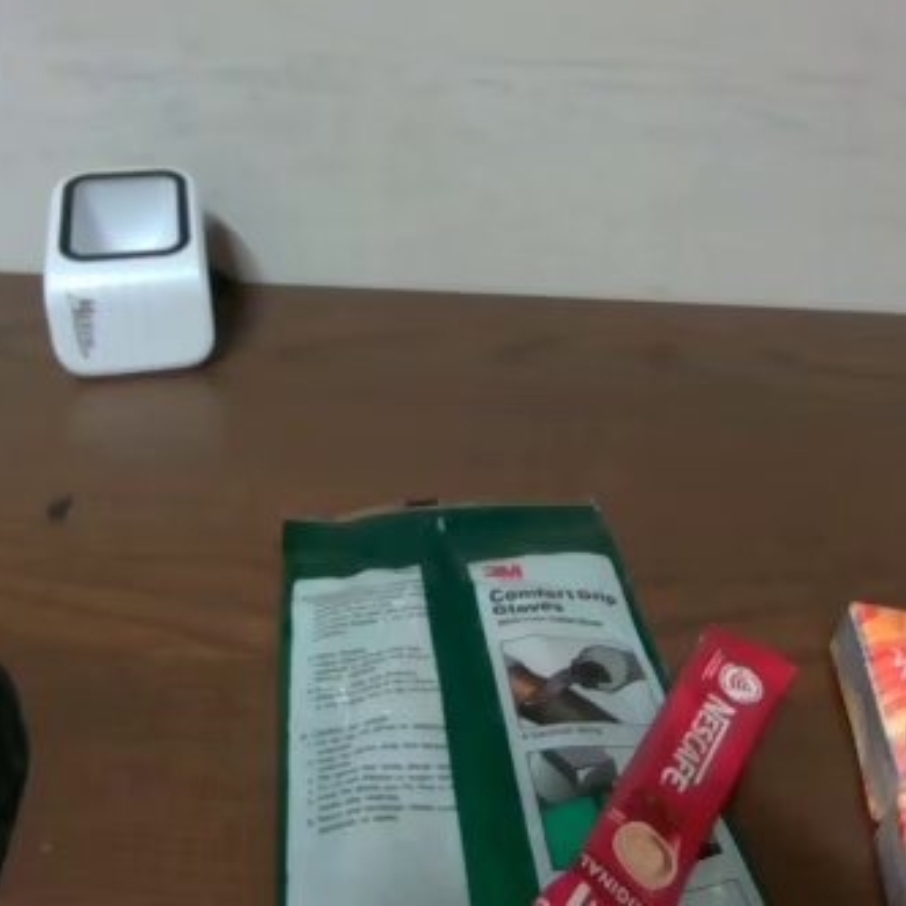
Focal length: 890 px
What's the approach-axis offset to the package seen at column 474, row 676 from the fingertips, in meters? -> ~0.165 meters
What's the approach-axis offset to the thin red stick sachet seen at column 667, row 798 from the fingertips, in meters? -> ~0.115 meters
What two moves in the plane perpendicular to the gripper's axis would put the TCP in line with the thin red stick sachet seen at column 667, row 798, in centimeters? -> 6.2 centimeters to the right, then 13.7 centimeters down
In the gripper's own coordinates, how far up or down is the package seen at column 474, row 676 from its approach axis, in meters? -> 0.136 meters down
